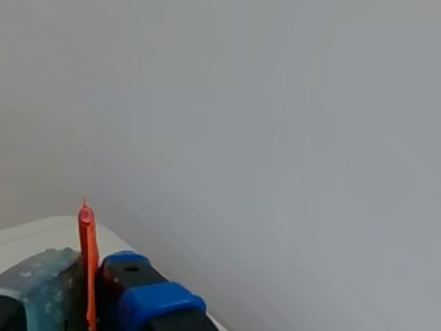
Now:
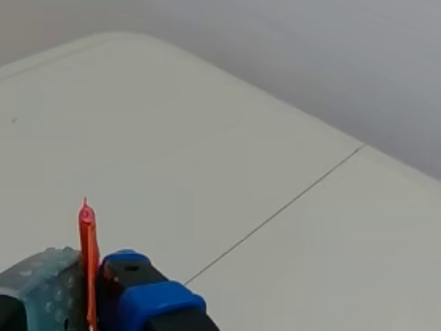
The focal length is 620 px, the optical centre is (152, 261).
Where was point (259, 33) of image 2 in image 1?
[190, 236]
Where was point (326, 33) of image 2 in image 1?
[242, 252]
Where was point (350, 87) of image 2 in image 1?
[255, 296]
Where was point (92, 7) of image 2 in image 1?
[56, 174]
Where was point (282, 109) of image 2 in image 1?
hidden
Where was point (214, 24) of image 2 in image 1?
[156, 218]
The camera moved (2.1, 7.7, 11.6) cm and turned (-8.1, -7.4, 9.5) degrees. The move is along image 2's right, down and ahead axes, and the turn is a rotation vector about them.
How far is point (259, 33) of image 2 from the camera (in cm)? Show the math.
Match in image 1: (190, 236)
Lens distortion: small
Corrected for the turn = (190, 236) rotated by (8.1, 7.4, -9.5) degrees = (260, 133)
Shift in y = 133 - 33 = 100 px
Pixels from centre = 133 - 261 = -128 px
Depth = (focal length * move down - pixels from centre * move ahead) / shift = (620 * 7.7 - (-128) * 11.6) / 100 = (4774 - (-1484.8)) / 100 = 6258.8 / 100 = 62.6 cm
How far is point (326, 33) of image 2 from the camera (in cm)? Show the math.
Match in image 1: (242, 252)
Lens distortion: small
Corrected for the turn = (242, 252) rotated by (8.1, 7.4, -9.5) degrees = (317, 140)
Shift in y = 140 - 33 = 107 px
Pixels from centre = 140 - 261 = -121 px
Depth = (focal length * move down - pixels from centre * move ahead) / shift = (620 * 7.7 - (-121) * 11.6) / 107 = (4774 - (-1403.6)) / 107 = 6177.6 / 107 = 57.7 cm
